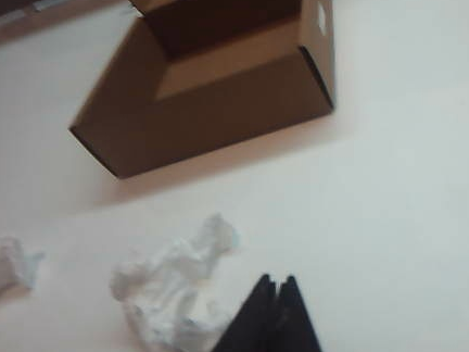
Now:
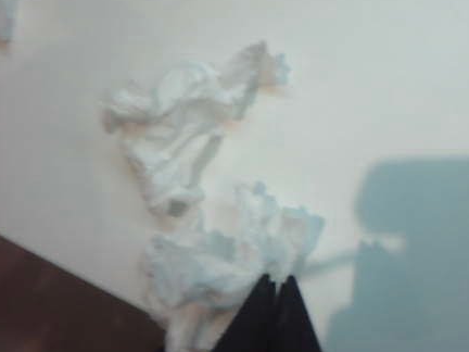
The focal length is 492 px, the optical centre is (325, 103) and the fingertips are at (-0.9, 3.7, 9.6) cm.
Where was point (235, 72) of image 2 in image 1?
[201, 236]
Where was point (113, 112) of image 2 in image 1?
[120, 273]
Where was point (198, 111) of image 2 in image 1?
[178, 270]
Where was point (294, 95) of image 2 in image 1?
[245, 249]
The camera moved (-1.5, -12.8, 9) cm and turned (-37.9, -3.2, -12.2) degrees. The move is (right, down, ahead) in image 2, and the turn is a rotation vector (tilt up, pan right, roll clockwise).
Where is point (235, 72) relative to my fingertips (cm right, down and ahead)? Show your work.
Same point in image 1: (201, 236)
Lens distortion: small
Without the rotation = (201, 236) rotated by (37.9, 3.2, 12.2) degrees = (234, -130)
Disparity in y = -130 - 72 = -202 px
Pixels from centre = -130 - 103 = -233 px
Depth = (focal length * move down - pixels from centre * move ahead) / disparity = (492 * (-12.8) - (-233) * 9) / (-202) = (-6297.6 - (-2097)) / (-202) = -4200.6 / (-202) = 20.8 cm
Right of the camera = (x - centre x) * depth / focal length = (235 - 325) * 20.8 / 492 = -3.8 cm
Down from the camera = (y - centre y) * depth / focal length = (72 - 103) * 20.8 / 492 = -1.3 cm
From the fingertips = (right, down, depth) - fingertips = (-3.8, -1.3, 20.8) - (-0.9, 3.7, 9.6) = (-2.9, -5.0, 11.2) cm
Is that point where the fingertips would close? no
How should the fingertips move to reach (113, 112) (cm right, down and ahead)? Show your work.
Same point in image 1: (120, 273)
Lens distortion: small
Without the rotation = (120, 273) rotated by (37.9, 3.2, 12.2) degrees = (152, -108)
Disparity in y = -108 - 112 = -220 px
Pixels from centre = -108 - 103 = -211 px
Depth = (focal length * move down - pixels from centre * move ahead) / disparity = (492 * (-12.8) - (-211) * 9) / (-220) = (-6297.6 - (-1899)) / (-220) = -4398.6 / (-220) = 20.0 cm
Right of the camera = (x - centre x) * depth / focal length = (113 - 325) * 20.0 / 492 = -8.6 cm
Down from the camera = (y - centre y) * depth / focal length = (112 - 103) * 20.0 / 492 = 0.4 cm
From the fingertips = (right, down, depth) - fingertips = (-8.6, 0.4, 20.0) - (-0.9, 3.7, 9.6) = (-7.7, -3.3, 10.4) cm
Is that point where the fingertips would close? no
